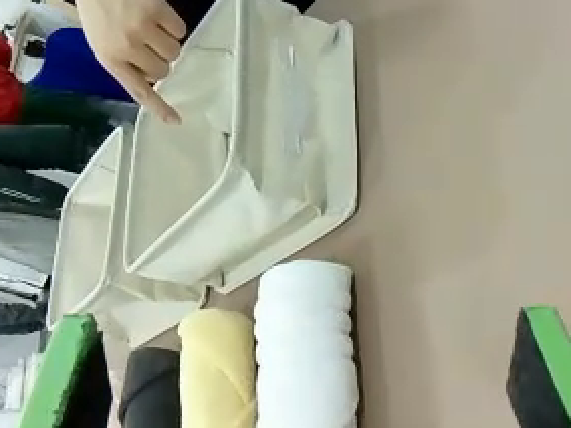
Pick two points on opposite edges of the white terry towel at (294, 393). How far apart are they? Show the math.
True size ≈ 7.7 cm
Edge pixels: (259, 393), (358, 393)
Size in the image = 358 - 259 = 99 px
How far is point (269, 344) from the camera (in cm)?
57.6
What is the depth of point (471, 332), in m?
0.496
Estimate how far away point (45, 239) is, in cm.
200.6
